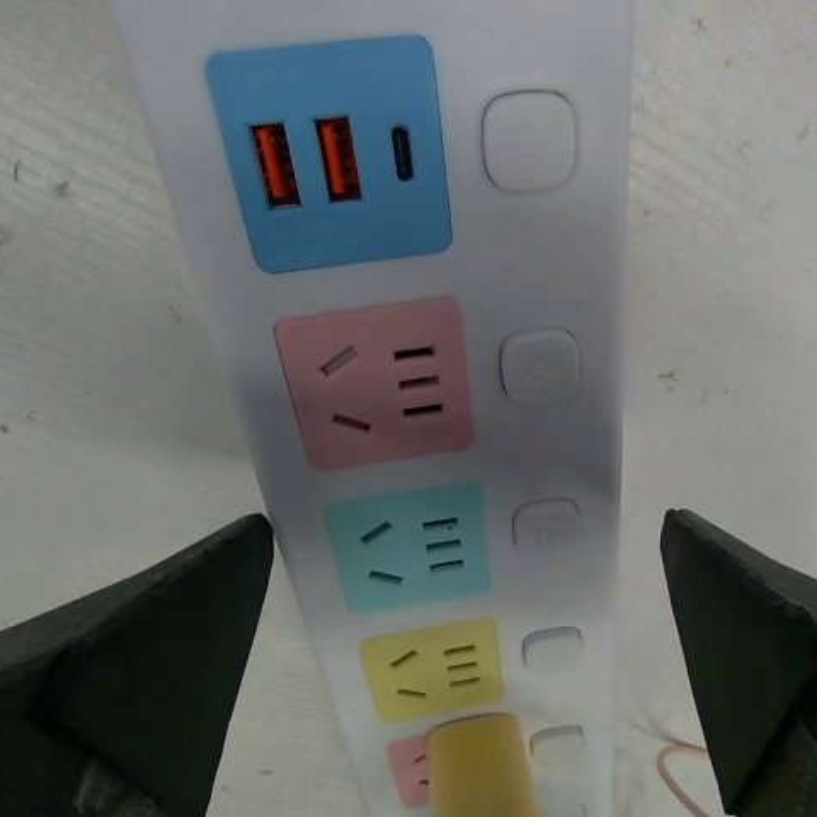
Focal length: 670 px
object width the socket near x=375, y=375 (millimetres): 33
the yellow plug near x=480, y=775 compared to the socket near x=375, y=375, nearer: socket
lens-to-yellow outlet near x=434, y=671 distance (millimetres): 167
